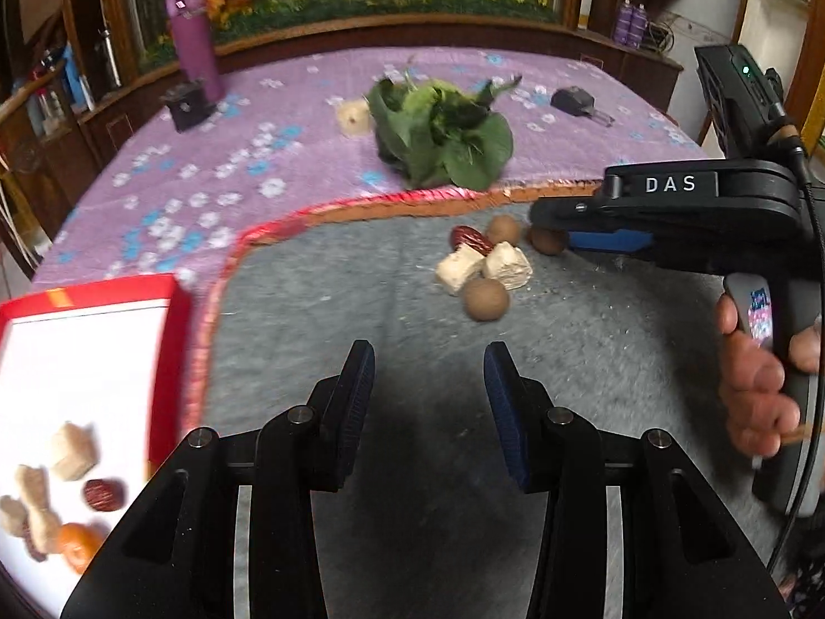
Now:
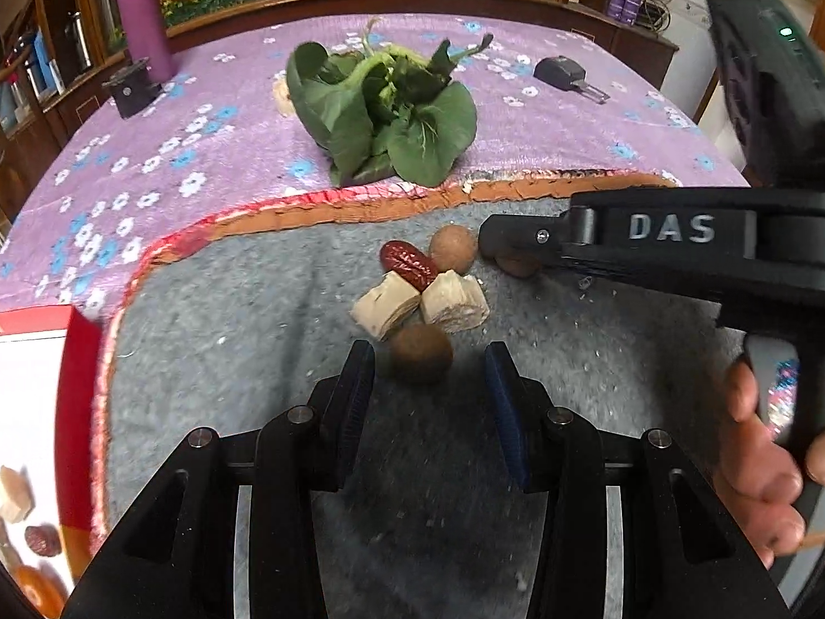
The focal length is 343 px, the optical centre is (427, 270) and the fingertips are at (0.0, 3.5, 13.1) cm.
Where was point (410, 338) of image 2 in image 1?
[479, 288]
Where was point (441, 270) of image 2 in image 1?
[498, 242]
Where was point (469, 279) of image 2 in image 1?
[517, 249]
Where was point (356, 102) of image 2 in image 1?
[423, 127]
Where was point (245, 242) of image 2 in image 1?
[340, 227]
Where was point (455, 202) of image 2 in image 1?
[499, 203]
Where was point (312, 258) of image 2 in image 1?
[397, 239]
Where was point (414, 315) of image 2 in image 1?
[478, 275]
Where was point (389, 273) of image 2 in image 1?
[461, 244]
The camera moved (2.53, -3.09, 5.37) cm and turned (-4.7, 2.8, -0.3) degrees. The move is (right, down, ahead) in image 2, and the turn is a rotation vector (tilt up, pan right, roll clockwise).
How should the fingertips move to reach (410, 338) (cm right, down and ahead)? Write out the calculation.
Same point in image 1: (479, 288)
Lens distortion: small
With the camera's turn undone = (479, 288) rotated by (4.7, -2.8, 0.3) degrees = (462, 260)
Parallax in y = 260 - 338 = -78 px
Pixels from centre = 260 - 270 = -10 px
Depth = (focal length * move down - pixels from centre * move ahead) / parallax = (343 * (-3.09) - (-10) * 5.37) / (-78) = (-1059.87 - (-53.7)) / (-78) = -1006.17 / (-78) = 12.9 cm
Right of the camera = (x - centre x) * depth / focal length = (410 - 427) * 12.9 / 343 = -0.6 cm
Down from the camera = (y - centre y) * depth / focal length = (338 - 270) * 12.9 / 343 = 2.6 cm
Offset = (right, down, depth) - fingertips = (-0.6, 2.6, 12.9) - (0.0, 3.5, 13.1) = (-0.6, -0.9, -0.2) cm
Would the fingertips close on that exact spot? yes
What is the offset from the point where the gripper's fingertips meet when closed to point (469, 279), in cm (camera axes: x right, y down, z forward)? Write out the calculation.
Same point in image 1: (517, 249)
Lens distortion: small
With the camera's turn undone = (517, 249) rotated by (4.7, -2.8, 0.3) degrees = (500, 221)
Parallax in y = 221 - 279 = -58 px
Pixels from centre = 221 - 270 = -49 px
Depth = (focal length * move down - pixels from centre * move ahead) / parallax = (343 * (-3.09) - (-49) * 5.37) / (-58) = (-1059.87 - (-263.13)) / (-58) = -796.74 / (-58) = 13.7 cm
Right of the camera = (x - centre x) * depth / focal length = (469 - 427) * 13.7 / 343 = 1.7 cm
Down from the camera = (y - centre y) * depth / focal length = (279 - 270) * 13.7 / 343 = 0.4 cm
Offset = (right, down, depth) - fingertips = (1.7, 0.4, 13.7) - (0.0, 3.5, 13.1) = (1.7, -3.1, 0.6) cm
Would the fingertips close on that exact spot? no
